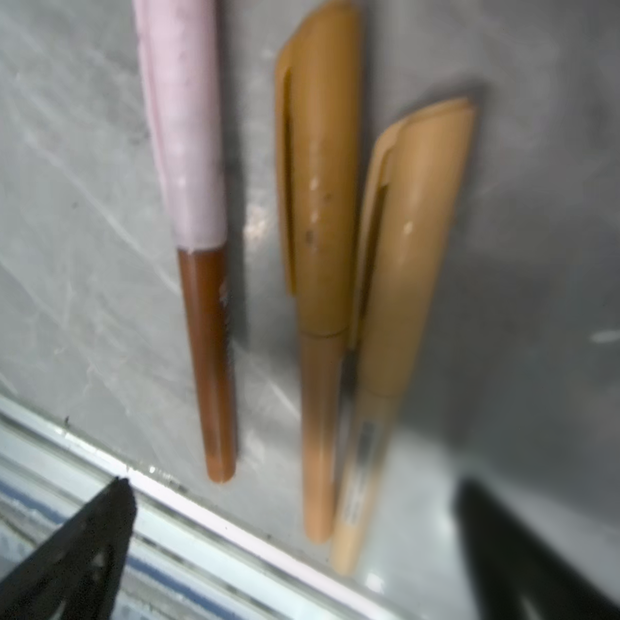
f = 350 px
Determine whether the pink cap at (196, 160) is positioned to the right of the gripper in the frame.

no

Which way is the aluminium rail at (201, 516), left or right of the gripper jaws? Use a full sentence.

For alignment with the aluminium rail at (201, 516), the direction of travel is left.

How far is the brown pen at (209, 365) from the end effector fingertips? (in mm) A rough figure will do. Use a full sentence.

The distance separating the brown pen at (209, 365) from the fingertips is 40 mm.

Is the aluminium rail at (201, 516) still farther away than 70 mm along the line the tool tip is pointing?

no

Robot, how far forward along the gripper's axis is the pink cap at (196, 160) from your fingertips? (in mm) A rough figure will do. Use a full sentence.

The pink cap at (196, 160) lies ahead of the gripper tips, along the gripper axis, by 17 mm.

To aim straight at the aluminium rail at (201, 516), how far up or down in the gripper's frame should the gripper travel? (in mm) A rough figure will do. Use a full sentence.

In the tool frame, the up-or-down offset from the tool line to the aluminium rail at (201, 516) is 52 mm down.

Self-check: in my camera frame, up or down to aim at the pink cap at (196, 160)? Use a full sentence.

Seen from the hand camera, aiming at the pink cap at (196, 160) calls for a shift up.

